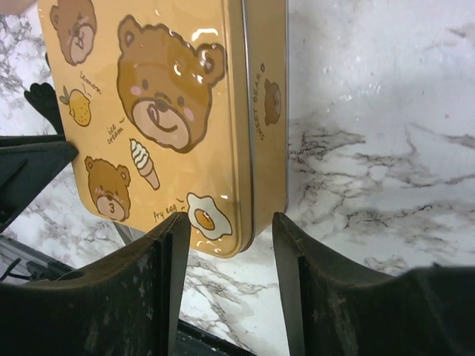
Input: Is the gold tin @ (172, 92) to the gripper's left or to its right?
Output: Left!
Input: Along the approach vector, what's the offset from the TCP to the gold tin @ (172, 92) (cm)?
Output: Roughly 6.3 cm ahead of the tips.
